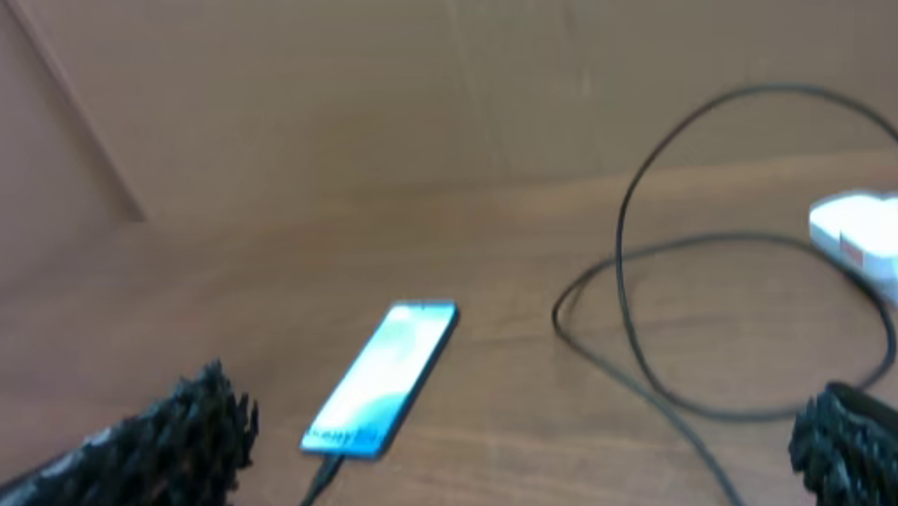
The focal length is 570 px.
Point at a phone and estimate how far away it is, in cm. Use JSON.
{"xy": [353, 431], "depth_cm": 42.7}
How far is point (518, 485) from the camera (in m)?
0.362
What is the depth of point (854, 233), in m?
0.408
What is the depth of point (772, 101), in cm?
61.1
